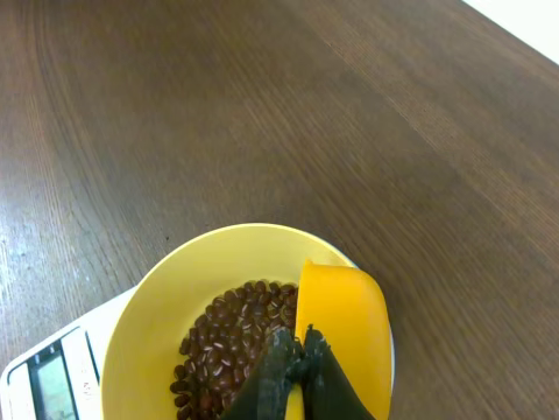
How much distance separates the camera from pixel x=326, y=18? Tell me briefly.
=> In camera coordinates, pixel x=326, y=18 has a depth of 395 millimetres.
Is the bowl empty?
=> No, it holds brown pieces.
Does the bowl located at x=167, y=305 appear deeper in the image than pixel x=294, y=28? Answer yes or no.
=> No
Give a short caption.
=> A dark gripper reaches into a yellow bowl of brown bean-like pieces on a wooden table.
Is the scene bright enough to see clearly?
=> Yes, it's adequately lit.
